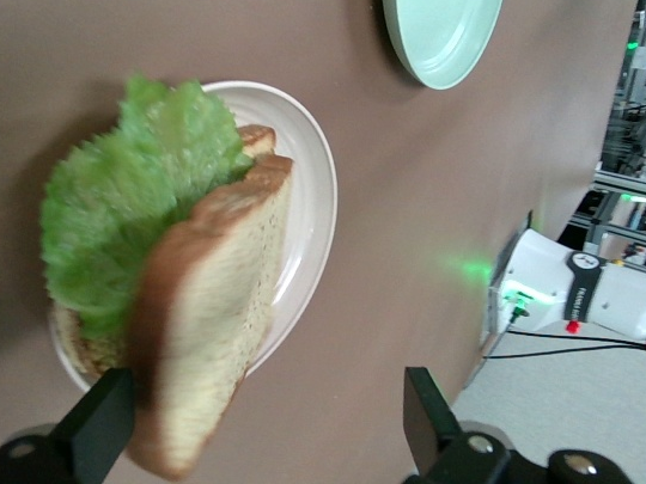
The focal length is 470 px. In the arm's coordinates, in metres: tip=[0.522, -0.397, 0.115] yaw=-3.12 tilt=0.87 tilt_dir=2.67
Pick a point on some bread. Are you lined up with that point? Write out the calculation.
Bread: pixel (201, 319)
Spot straight below the gripper: (230, 347)
Error right in the image ~ -0.013 m
Error up in the image ~ 0.022 m
Image right, in the arm's axes = (cos(yaw), sin(yaw)) = (cos(-3.12), sin(-3.12)) = (-1.000, -0.022)
Image up, in the arm's axes = (-sin(yaw), cos(yaw)) = (0.022, -1.000)
Move = error right * image right + error up * image up = -0.013 * (-1.000, -0.022) + 0.022 * (0.022, -1.000) = (0.013, -0.022) m
Goal = tip + move = (0.522, -0.397) + (0.013, -0.022) = (0.535, -0.419) m
Distance to move = sqrt(0.013**2 + (-0.022)**2) = 0.026 m
Lined up (within 0.02 m)? 0.026 >= 0.02, so no
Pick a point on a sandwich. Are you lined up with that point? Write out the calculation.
Sandwich: pixel (164, 215)
Spot straight below the gripper: (230, 347)
Error right in the image ~ 0.003 m
Error up in the image ~ 0.042 m
Image right, in the arm's axes = (cos(yaw), sin(yaw)) = (cos(-3.12), sin(-3.12)) = (-1.000, -0.022)
Image up, in the arm's axes = (-sin(yaw), cos(yaw)) = (0.022, -1.000)
Move = error right * image right + error up * image up = 0.003 * (-1.000, -0.022) + 0.042 * (0.022, -1.000) = (-0.002, -0.042) m
Goal = tip + move = (0.522, -0.397) + (-0.002, -0.042) = (0.520, -0.439) m
Distance to move = sqrt((-0.002)**2 + (-0.042)**2) = 0.042 m
Lined up (within 0.02 m)? 0.042 >= 0.02, so no
